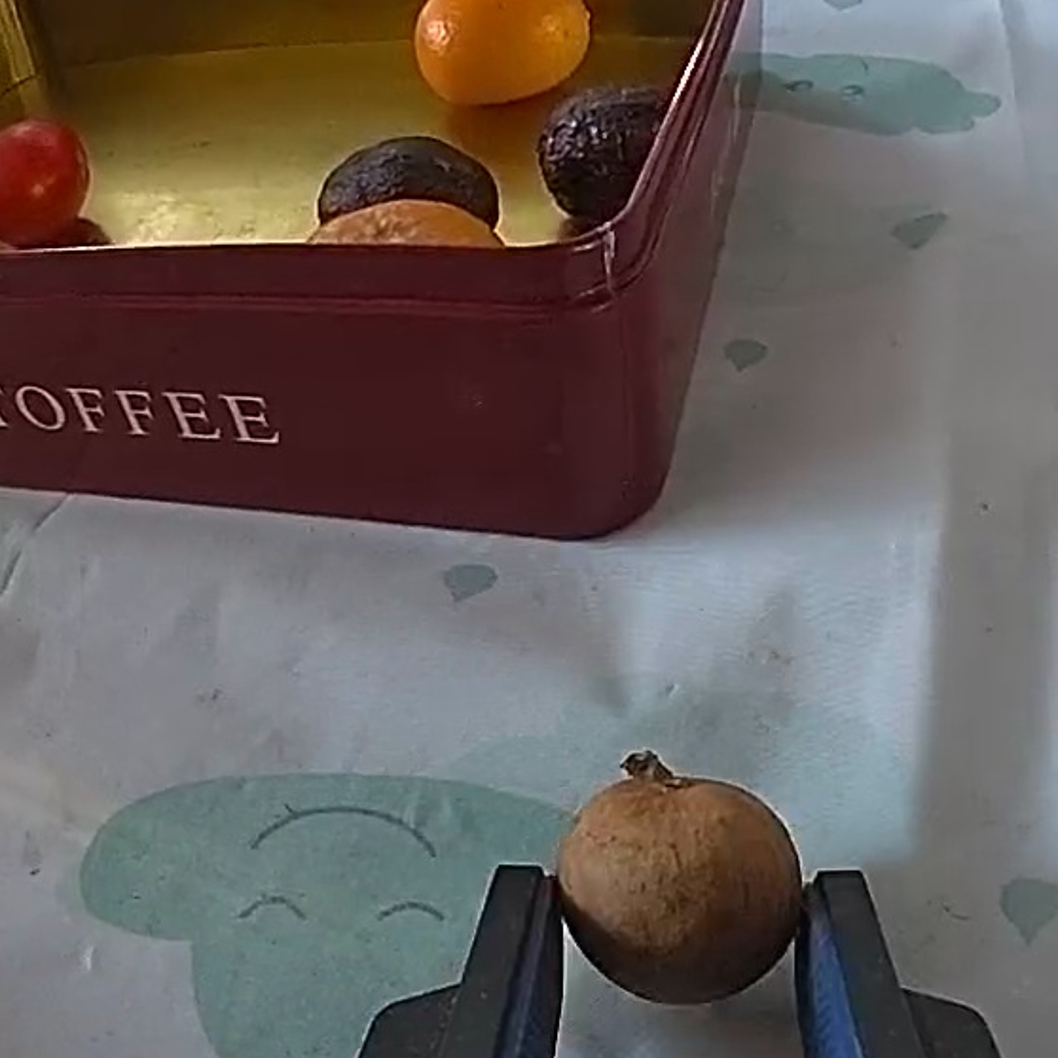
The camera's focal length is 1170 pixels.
Which one's further back, the red tomato at [33, 171] or the dark wrinkled fruit at [391, 171]? red tomato
How wide is the round brown fruit at [675, 873], for grasping purposes in m? Digits only. 0.024
What depth does the camera see the orange at [507, 25] at in m? Digits only. 0.243
